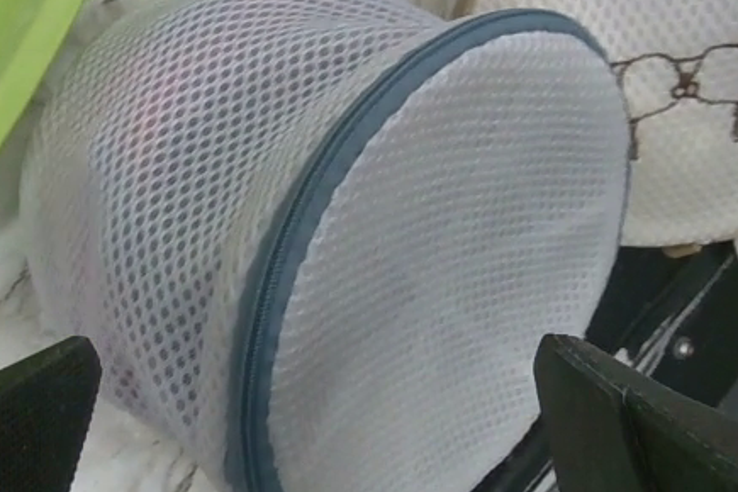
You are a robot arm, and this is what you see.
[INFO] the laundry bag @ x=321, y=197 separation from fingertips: 3.1 centimetres
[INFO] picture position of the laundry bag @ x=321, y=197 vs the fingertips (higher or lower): higher
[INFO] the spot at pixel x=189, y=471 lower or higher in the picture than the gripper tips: lower
